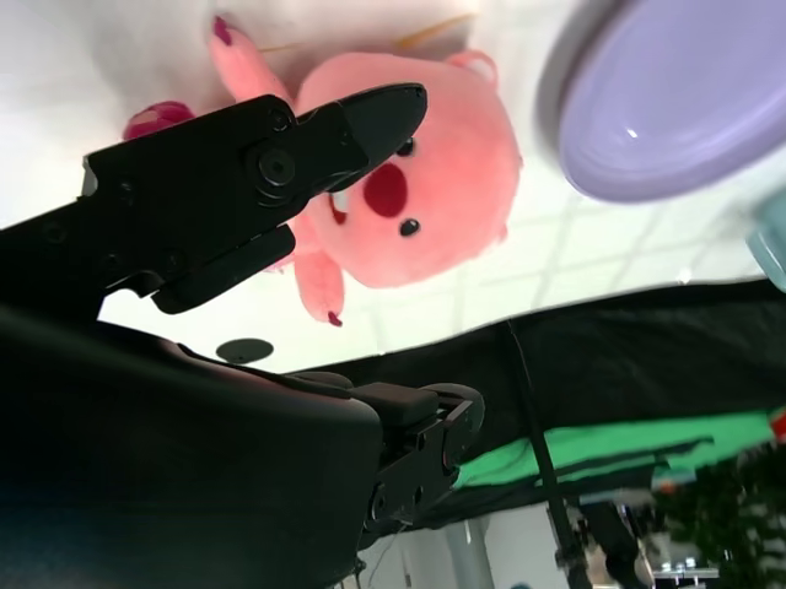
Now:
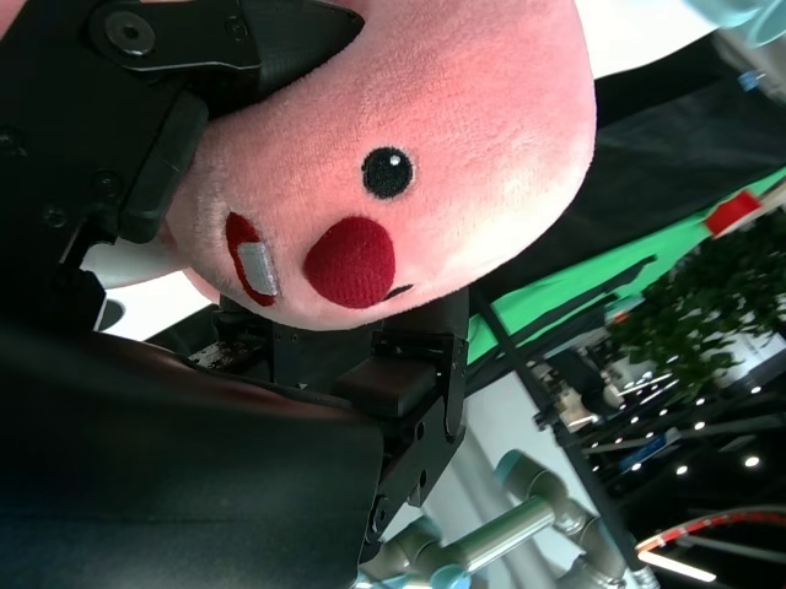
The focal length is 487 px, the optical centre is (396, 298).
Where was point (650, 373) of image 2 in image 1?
[692, 560]
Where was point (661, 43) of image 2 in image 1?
[744, 268]
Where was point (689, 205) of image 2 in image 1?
[756, 400]
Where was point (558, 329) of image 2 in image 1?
[600, 477]
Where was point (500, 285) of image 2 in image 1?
[554, 415]
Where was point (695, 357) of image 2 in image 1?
[749, 561]
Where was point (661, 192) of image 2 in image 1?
[730, 380]
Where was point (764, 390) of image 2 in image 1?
out of view
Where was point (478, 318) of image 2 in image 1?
[526, 442]
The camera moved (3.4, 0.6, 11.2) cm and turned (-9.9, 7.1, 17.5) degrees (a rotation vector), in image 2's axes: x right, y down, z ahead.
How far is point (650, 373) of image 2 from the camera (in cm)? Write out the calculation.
Same point in image 1: (692, 560)
Lens distortion: small
Corrected for the turn = (692, 560) rotated by (9.9, -7.1, -17.5) degrees = (646, 370)
Disparity in x = 646 - 650 = -4 px, too small to triangulate
Depth ≈ 436.9 cm
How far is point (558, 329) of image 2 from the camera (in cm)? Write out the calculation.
Same point in image 1: (600, 477)
Lens distortion: small
Corrected for the turn = (600, 477) rotated by (9.9, -7.1, -17.5) degrees = (555, 327)
Disparity in x = 555 - 558 = -3 px, too small to triangulate
Depth ≈ 120.6 cm
